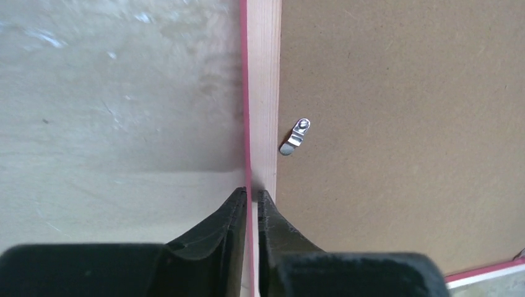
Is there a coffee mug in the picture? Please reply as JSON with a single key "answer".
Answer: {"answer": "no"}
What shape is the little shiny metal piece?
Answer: It is a short, narrow strip with a rounded end.
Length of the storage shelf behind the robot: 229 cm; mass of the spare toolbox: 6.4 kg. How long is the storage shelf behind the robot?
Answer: 229 cm
Teleop check — nudging the hand 2 centimeters forward, would it still be short of the wooden rail located at (262, 93)?
Answer: Yes
Teleop check — nudging the hand 5 centimeters forward, would it still be short of the small metal clip located at (296, 138)?
Answer: No
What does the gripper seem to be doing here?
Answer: Possibly working along the board's edge
does the tool need to go right to center on the small metal clip located at (296, 138)
Answer: Yes
